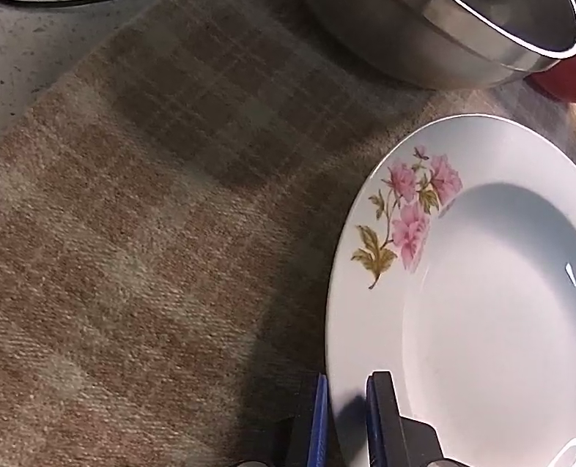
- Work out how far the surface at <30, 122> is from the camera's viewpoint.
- Approximately 13.1 centimetres
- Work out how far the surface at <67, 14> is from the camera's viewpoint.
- Approximately 17.9 centimetres
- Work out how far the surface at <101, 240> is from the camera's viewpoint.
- Approximately 13.3 centimetres
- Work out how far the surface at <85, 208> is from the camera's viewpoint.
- Approximately 13.3 centimetres
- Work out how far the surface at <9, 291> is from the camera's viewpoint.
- Approximately 11.8 centimetres
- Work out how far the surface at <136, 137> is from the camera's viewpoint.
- Approximately 14.6 centimetres
